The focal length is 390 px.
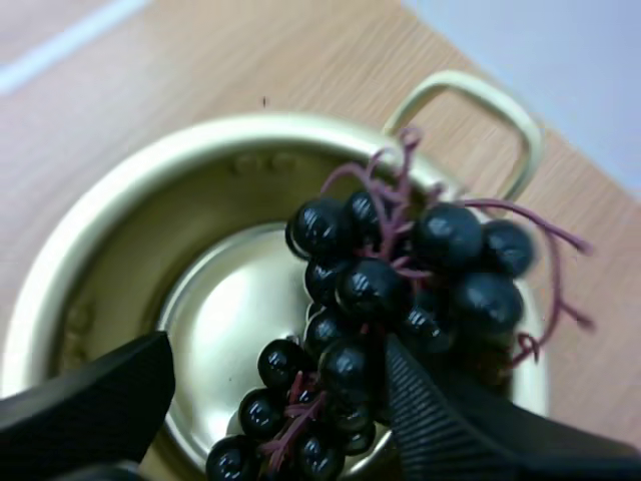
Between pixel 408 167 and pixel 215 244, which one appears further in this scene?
pixel 215 244

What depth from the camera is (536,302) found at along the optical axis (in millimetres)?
201

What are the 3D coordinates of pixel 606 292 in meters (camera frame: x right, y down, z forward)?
(0.153, 0.026, 0.207)

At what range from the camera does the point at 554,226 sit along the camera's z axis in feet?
0.700

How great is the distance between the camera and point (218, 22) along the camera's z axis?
0.763 feet

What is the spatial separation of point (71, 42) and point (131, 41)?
33 mm

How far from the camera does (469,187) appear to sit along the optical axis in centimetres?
21.4

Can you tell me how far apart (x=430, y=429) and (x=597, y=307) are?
0.177 meters

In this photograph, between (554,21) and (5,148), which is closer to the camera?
(5,148)

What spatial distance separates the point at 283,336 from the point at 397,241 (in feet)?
0.283

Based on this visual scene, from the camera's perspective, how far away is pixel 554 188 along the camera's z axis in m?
0.221

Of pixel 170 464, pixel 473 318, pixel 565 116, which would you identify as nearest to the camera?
pixel 473 318

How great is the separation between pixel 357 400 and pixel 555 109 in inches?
8.71

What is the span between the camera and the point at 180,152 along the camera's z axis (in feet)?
0.435

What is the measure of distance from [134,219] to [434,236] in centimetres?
10.0

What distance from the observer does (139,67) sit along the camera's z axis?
0.721ft

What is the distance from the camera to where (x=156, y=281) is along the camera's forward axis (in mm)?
168

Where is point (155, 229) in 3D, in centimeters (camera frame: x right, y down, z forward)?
(-6.4, -0.6, 14.8)

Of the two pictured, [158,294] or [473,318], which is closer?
[473,318]

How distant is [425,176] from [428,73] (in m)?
0.130

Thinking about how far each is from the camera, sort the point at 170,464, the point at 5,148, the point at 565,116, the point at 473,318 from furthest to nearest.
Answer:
the point at 565,116, the point at 5,148, the point at 170,464, the point at 473,318

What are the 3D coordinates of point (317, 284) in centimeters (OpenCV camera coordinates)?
(-0.2, 1.3, 12.5)

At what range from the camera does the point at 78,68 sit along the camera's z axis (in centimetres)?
21.6
